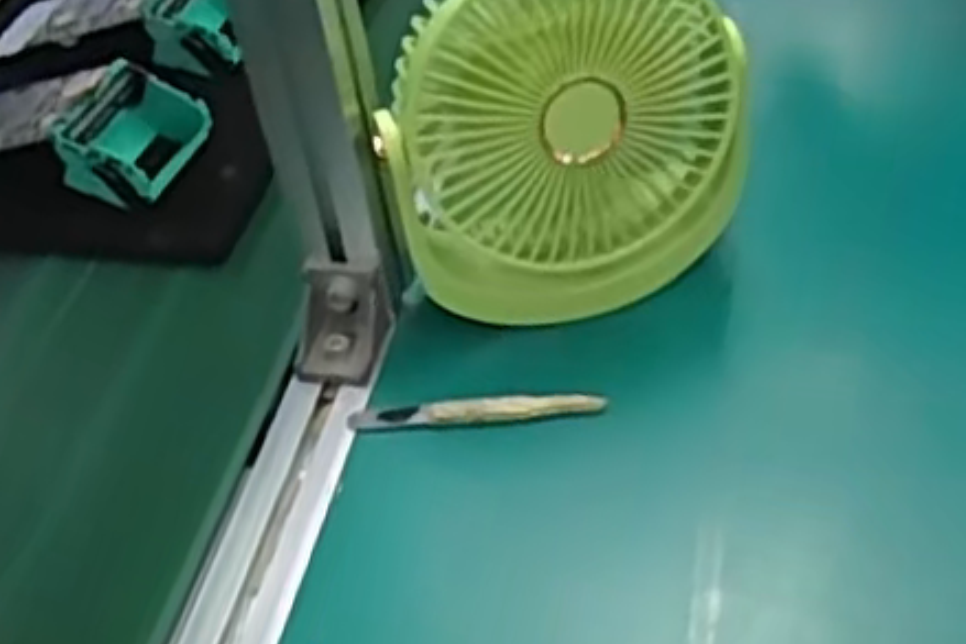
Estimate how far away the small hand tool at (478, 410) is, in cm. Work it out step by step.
Edges: (350, 422), (607, 402)
Physical size parallel to the image plane ≈ 11.3 cm
Apparent size = √((607 − 350)² + (422 − 402)²) = 258 px
Focal length ≈ 1350 px
Distance from the camera = focal length × physical size / apparent size = 1350 × 11.3 / 258 = 59.1 cm
